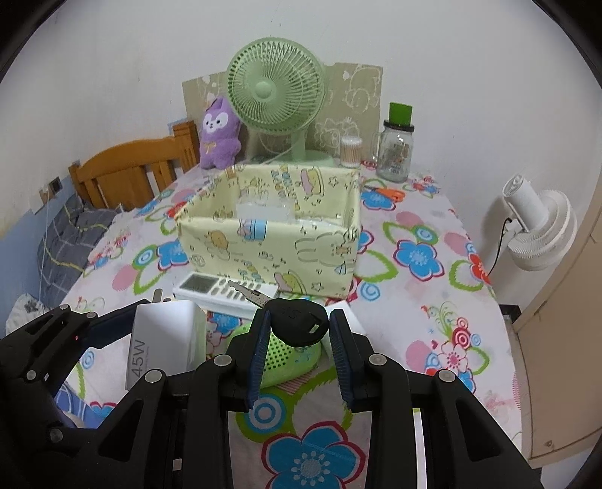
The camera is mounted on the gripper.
**Estimate depth: the yellow cartoon-print fabric box at x=271, y=241.
(A) 42.6 cm (B) 21.2 cm**
(B)

**the point at x=113, y=227 or the black-headed key at x=297, y=324 nearer to camera
(A) the point at x=113, y=227 (B) the black-headed key at x=297, y=324**
(B)

**From where this photo was taken, how far away is the point at x=366, y=133?
(A) 55.8 cm (B) 113.9 cm (C) 232.6 cm (D) 27.3 cm**
(A)

**For the log: distance between the black-headed key at x=297, y=324 and the yellow cartoon-print fabric box at x=271, y=241?
(A) 21.5 cm (B) 10.8 cm**
(B)

**Which sits further from the lens, the point at x=155, y=225 or the point at x=276, y=380?
(A) the point at x=155, y=225 (B) the point at x=276, y=380**
(A)

**What is the true 3D distance from the point at x=366, y=133 to the point at x=330, y=184?
(A) 24.5 cm (B) 36.9 cm**
(B)

**From where this photo was taken, how far away is the point at x=345, y=295?
(A) 4.9 cm (B) 8.4 cm (C) 14.4 cm (D) 24.7 cm**
(D)

**Is the gap between the camera and the point at x=330, y=184 smaller than 50 cm?
(A) No (B) Yes**
(B)

